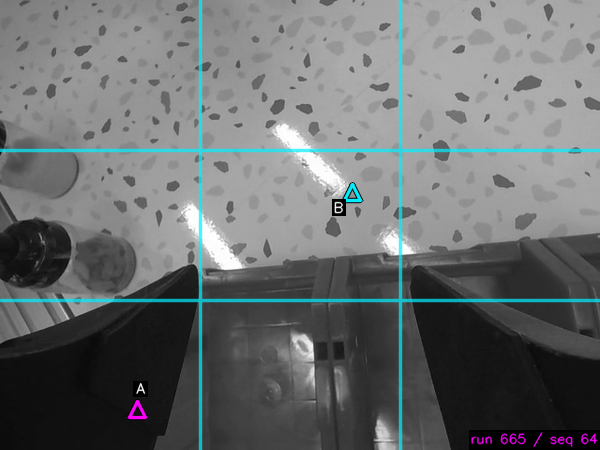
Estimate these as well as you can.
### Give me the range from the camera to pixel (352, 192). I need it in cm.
36.4 cm

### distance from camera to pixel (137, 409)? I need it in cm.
9.9 cm

